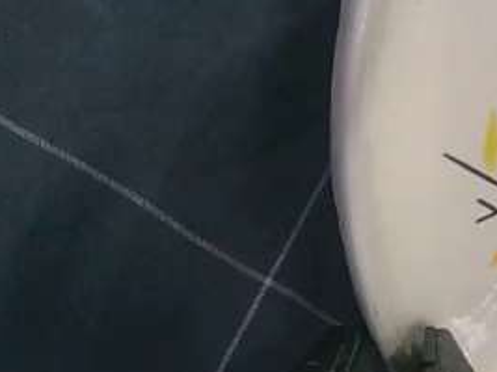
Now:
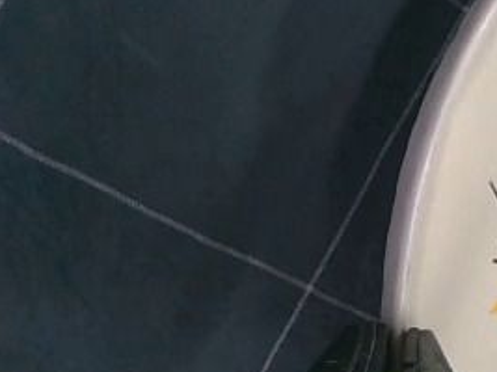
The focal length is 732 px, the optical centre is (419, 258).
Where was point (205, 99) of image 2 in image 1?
[152, 49]
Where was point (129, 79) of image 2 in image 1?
[67, 17]
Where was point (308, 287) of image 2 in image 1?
[267, 279]
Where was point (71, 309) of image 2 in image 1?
out of view
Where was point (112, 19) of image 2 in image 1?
out of view
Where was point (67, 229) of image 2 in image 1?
out of view
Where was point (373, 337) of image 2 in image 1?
on the gripper
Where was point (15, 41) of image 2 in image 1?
out of view
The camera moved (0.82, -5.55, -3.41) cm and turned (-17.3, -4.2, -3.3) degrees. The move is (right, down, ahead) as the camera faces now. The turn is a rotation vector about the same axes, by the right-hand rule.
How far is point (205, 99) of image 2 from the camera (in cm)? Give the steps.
Match in image 1: (152, 49)
Lens distortion: small
With the camera's turn undone = (152, 49) rotated by (17.3, 4.2, 3.3) degrees = (197, -229)
Shift in y = -229 - 99 = -328 px
Pixels from centre = -229 - 258 = -487 px
Depth = (focal length * move down - pixels from centre * move ahead) / shift = (732 * (-5.55) - (-487) * (-3.41)) / (-328) = (-4062.6 - 1660.67) / (-328) = -5723.27 / (-328) = 17.4 cm
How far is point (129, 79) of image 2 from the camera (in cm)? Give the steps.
Match in image 1: (67, 17)
Lens distortion: small
With the camera's turn undone = (67, 17) rotated by (17.3, 4.2, 3.3) degrees = (102, -273)
Shift in y = -273 - 79 = -352 px
Pixels from centre = -273 - 258 = -531 px
Depth = (focal length * move down - pixels from centre * move ahead) / shift = (732 * (-5.55) - (-531) * (-3.41)) / (-352) = (-4062.6 - 1810.71) / (-352) = -5873.31 / (-352) = 16.7 cm
